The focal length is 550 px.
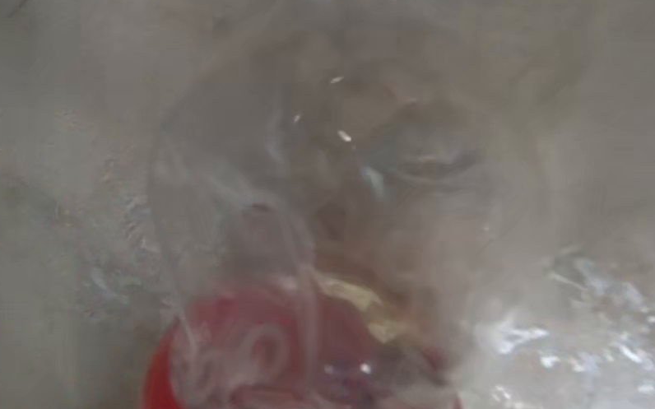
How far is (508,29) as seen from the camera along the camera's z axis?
0.333ft

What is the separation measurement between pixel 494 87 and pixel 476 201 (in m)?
0.022

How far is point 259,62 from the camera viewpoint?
0.398 feet

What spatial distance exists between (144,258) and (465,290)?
0.086 metres

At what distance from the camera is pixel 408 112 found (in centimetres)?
11.3

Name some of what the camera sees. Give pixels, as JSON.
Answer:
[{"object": "bottle", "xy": [306, 390]}]

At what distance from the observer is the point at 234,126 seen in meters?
0.129

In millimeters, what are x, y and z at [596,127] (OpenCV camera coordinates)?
(50, -13, 101)

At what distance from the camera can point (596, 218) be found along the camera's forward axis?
0.349ft

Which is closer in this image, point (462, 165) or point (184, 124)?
point (462, 165)

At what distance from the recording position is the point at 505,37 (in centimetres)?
10.2

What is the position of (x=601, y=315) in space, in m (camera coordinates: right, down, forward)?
(0.057, 0.022, 0.112)

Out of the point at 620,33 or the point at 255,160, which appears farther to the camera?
the point at 255,160

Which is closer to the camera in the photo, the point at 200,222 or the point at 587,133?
the point at 587,133

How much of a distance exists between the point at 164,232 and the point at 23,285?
6.0 centimetres

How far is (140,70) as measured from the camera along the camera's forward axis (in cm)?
13.3

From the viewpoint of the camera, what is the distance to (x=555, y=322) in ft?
0.381
